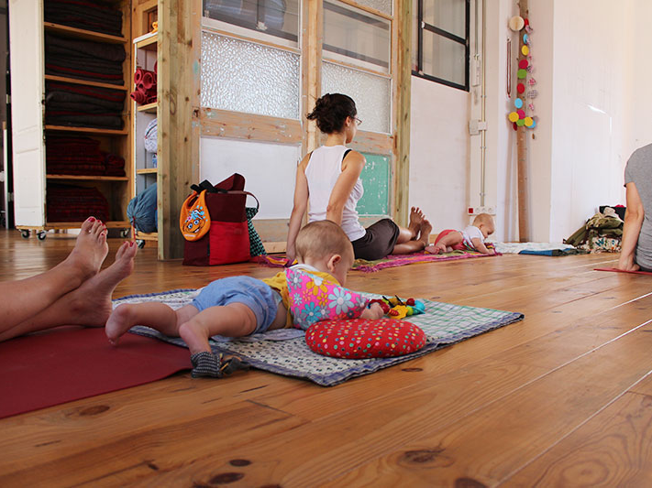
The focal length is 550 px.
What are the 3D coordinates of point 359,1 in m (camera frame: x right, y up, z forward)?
(0.27, 2.01, 4.55)

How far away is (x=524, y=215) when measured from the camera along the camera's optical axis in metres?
5.86

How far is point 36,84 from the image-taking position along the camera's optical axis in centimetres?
474

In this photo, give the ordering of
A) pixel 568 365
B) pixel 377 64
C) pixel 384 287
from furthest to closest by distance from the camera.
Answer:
pixel 377 64
pixel 384 287
pixel 568 365

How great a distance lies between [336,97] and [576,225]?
4500 millimetres

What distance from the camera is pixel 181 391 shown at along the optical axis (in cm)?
94

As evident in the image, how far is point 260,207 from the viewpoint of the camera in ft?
12.8

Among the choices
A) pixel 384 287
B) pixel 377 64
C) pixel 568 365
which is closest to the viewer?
pixel 568 365

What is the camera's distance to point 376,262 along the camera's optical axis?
3.24 m

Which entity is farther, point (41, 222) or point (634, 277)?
point (41, 222)

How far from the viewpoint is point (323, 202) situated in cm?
298

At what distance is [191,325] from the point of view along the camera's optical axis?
1.09 m

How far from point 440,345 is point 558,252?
3277 millimetres

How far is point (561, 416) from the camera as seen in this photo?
2.74ft

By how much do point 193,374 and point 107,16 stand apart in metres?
5.02

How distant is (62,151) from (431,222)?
11.6 feet

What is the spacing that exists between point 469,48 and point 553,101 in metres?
1.03

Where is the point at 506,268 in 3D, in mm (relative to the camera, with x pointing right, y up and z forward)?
(1032, -142, 3152)

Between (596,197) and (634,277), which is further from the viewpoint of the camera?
(596,197)

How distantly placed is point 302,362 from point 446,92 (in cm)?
494

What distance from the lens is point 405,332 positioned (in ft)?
3.89

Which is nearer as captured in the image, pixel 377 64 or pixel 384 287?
pixel 384 287

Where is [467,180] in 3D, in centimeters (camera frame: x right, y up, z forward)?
(151, 68, 591)
